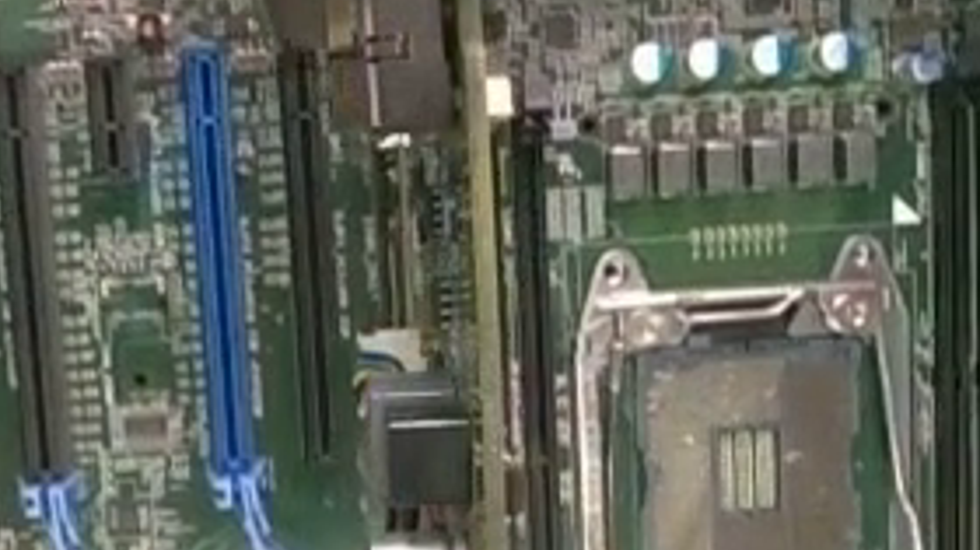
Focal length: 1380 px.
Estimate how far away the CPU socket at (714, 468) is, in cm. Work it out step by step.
Real span ≈ 7.4 cm
Edge pixels: (580, 476), (908, 457)
Span in the image = √((908 - 580)² + (476 - 457)²) = 329 px
Distance from the camera = focal length × real span / span in the image = 1380 × 7.4 / 329 = 31.0 cm
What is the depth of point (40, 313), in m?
0.294
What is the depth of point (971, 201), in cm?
30.5
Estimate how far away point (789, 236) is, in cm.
30.6
